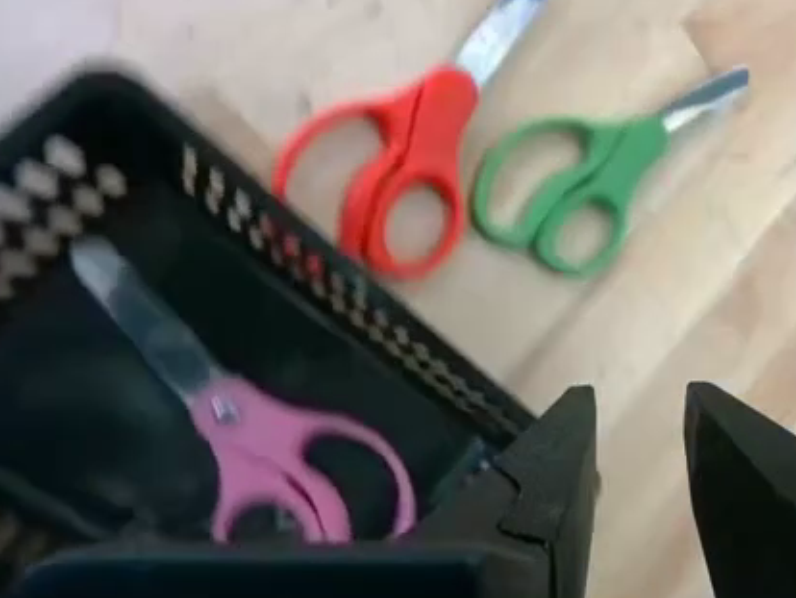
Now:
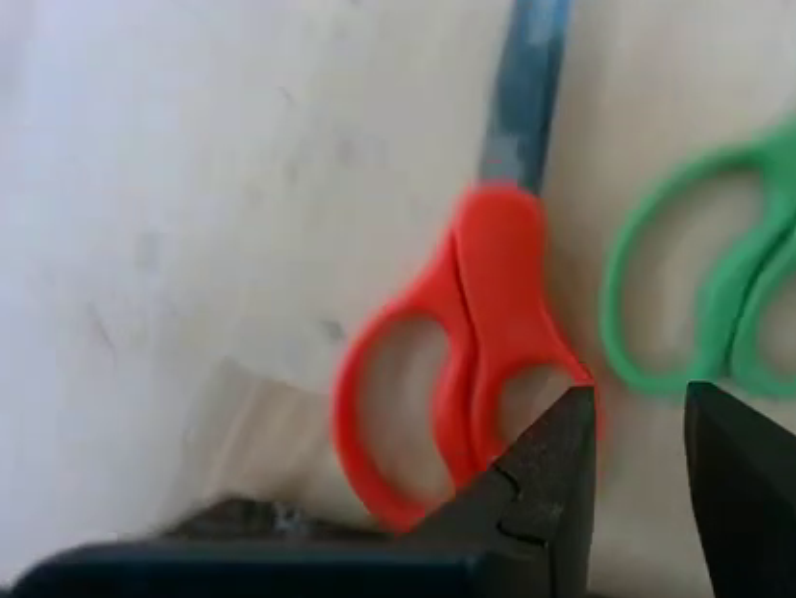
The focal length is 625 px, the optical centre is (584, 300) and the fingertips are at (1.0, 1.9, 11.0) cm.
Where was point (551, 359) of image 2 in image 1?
[446, 188]
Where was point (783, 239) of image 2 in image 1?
[586, 182]
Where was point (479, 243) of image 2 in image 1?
[437, 97]
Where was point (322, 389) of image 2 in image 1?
[272, 137]
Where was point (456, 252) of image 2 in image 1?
[421, 96]
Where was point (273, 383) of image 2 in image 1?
[238, 116]
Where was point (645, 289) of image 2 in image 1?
[507, 176]
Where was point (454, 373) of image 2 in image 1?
[382, 164]
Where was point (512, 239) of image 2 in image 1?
[457, 104]
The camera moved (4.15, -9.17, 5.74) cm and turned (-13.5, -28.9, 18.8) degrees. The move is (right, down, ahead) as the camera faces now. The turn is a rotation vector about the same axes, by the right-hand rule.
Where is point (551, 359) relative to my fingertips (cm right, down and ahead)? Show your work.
Match in image 1: (446, 188)
Lens distortion: small
Corrected for the turn = (446, 188) rotated by (13.5, 28.9, -18.8) degrees = (708, 27)
Parallax in y = 27 - 359 = -332 px
Pixels from centre = 27 - 300 = -273 px
Depth = (focal length * move down - pixels from centre * move ahead) / parallax = (625 * (-9.17) - (-273) * 5.74) / (-332) = (-5731.25 - (-1567.02)) / (-332) = -4164.23 / (-332) = 12.5 cm
Right of the camera = (x - centre x) * depth / focal length = (551 - 584) * 12.5 / 625 = -0.7 cm
Down from the camera = (y - centre y) * depth / focal length = (359 - 300) * 12.5 / 625 = 1.2 cm
Offset = (right, down, depth) - fingertips = (-0.7, 1.2, 12.5) - (1.0, 1.9, 11.0) = (-1.7, -0.7, 1.5) cm
If I closed now, would that point be between the fingertips? no
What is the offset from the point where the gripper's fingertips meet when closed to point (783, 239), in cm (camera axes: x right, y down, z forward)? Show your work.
Match in image 1: (586, 182)
Lens distortion: small
Corrected for the turn = (586, 182) rotated by (13.5, 28.9, -18.8) degrees = (863, -60)
Parallax in y = -60 - 239 = -299 px
Pixels from centre = -60 - 300 = -360 px
Depth = (focal length * move down - pixels from centre * move ahead) / parallax = (625 * (-9.17) - (-360) * 5.74) / (-299) = (-5731.25 - (-2066.4)) / (-299) = -3664.85 / (-299) = 12.3 cm
Right of the camera = (x - centre x) * depth / focal length = (783 - 584) * 12.3 / 625 = 3.9 cm
Down from the camera = (y - centre y) * depth / focal length = (239 - 300) * 12.3 / 625 = -1.2 cm
Offset = (right, down, depth) - fingertips = (3.9, -1.2, 12.3) - (1.0, 1.9, 11.0) = (2.9, -3.1, 1.3) cm
If I closed now, would that point be between the fingertips? no
